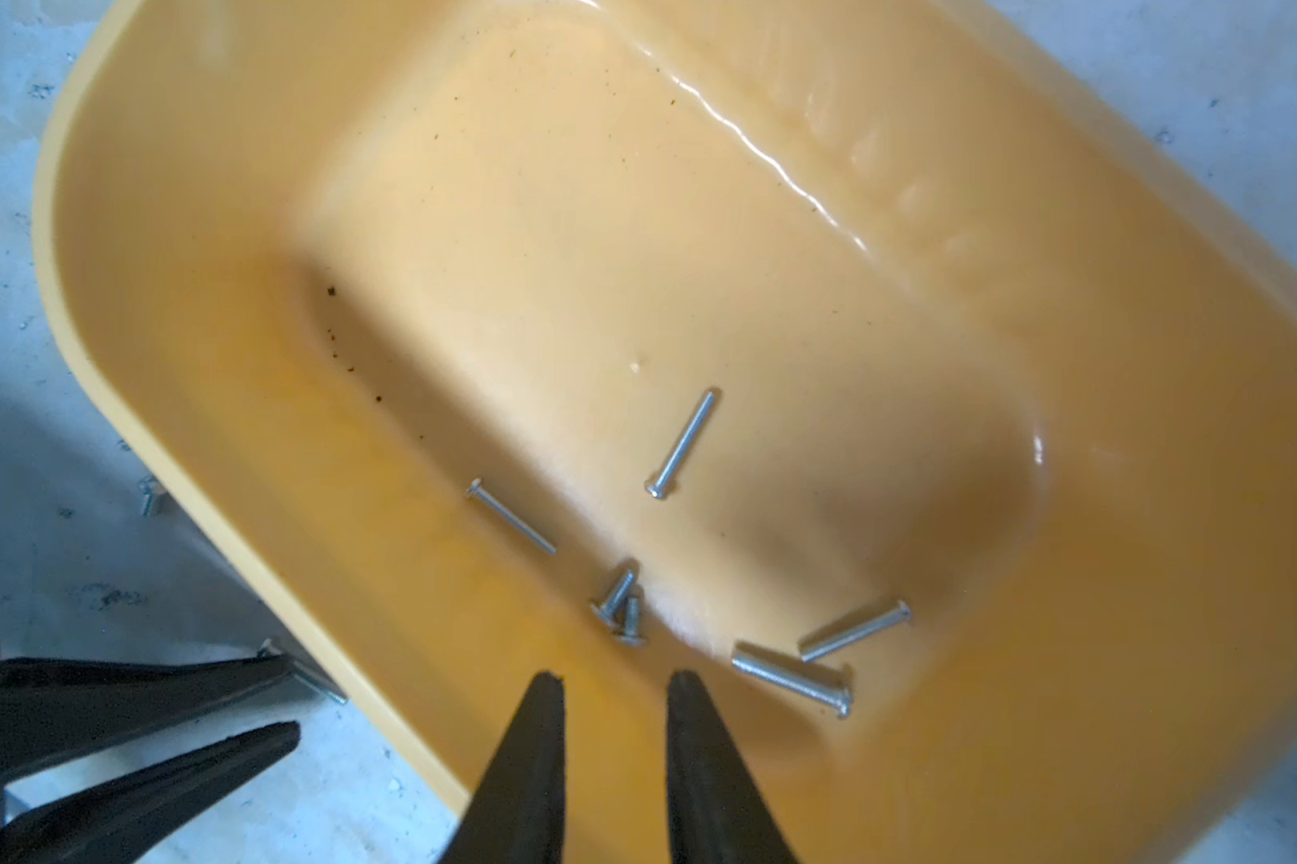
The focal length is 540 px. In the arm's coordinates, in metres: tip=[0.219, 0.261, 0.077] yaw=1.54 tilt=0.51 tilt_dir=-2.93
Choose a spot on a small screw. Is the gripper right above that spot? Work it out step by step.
Small screw: pixel (626, 635)
Where the gripper would land: (615, 592)
Gap right in the picture: about 0.003 m
Gap up in the picture: about -0.012 m
Picture right, in the arm's axes = (cos(yaw), sin(yaw)) = (cos(1.54), sin(1.54)) = (0.031, 1.000)
Picture up, in the arm's axes = (-sin(yaw), cos(yaw)) = (-1.000, 0.031)
Move = gap right * picture right + gap up * picture up = 0.003 * (0.031, 1.000) + (-0.012) * (-1.000, 0.031) = (0.012, 0.003) m
Goal = tip + move = (0.219, 0.261) + (0.012, 0.003) = (0.231, 0.264) m
Length of the move = sqrt(0.012^2 + 0.003^2) = 0.012 m
Lined up (within 0.02 m)? 0.012 < 0.02, so yes
